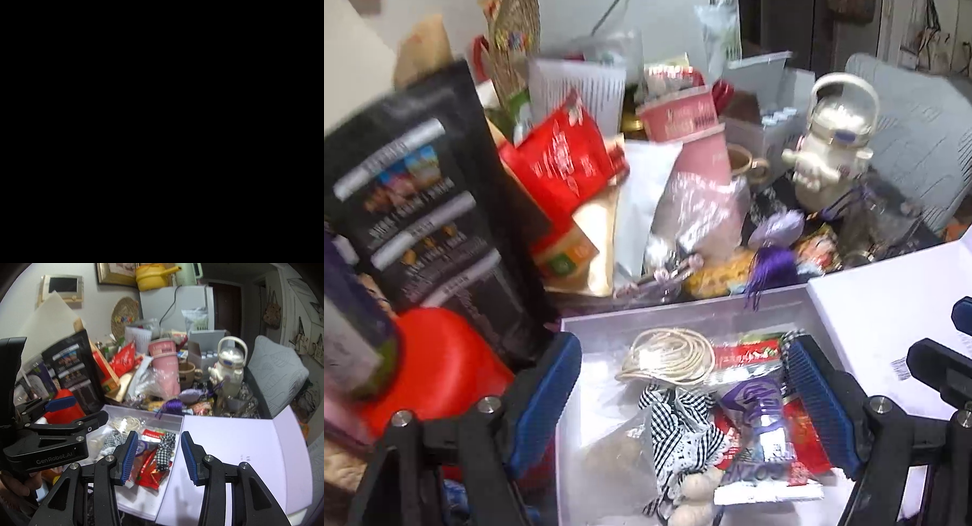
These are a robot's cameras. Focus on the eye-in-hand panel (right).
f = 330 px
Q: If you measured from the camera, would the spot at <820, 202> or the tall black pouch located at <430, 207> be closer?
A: The tall black pouch located at <430, 207>.
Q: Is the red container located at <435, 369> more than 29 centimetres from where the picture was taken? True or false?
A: False.
